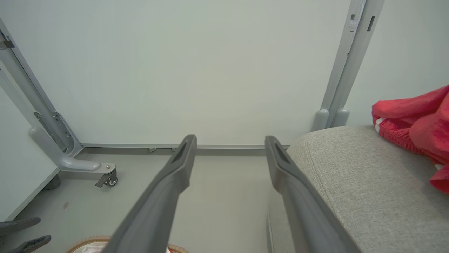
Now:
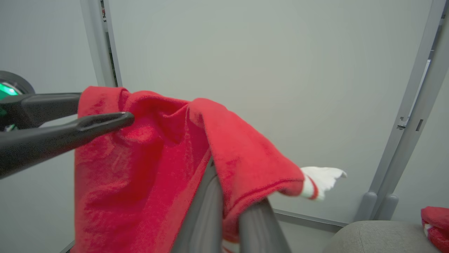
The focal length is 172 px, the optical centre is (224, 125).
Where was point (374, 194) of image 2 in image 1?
[326, 111]
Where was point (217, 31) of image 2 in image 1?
out of view
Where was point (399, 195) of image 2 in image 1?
[350, 107]
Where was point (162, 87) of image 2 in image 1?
[60, 17]
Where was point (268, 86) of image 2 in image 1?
out of view
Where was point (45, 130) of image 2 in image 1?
moved
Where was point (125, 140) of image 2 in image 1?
out of view
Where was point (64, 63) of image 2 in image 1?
out of view
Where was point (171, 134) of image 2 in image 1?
out of view
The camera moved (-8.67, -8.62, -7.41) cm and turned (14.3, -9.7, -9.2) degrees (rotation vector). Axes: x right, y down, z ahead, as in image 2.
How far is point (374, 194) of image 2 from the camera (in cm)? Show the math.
Match in image 1: (326, 111)
Lens distortion: too large to triangulate
Depth by eye ≈ 55.0 cm
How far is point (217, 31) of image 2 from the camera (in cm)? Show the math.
Match in image 1: out of view, so can't triangulate
Depth by eye ≈ 52.6 cm
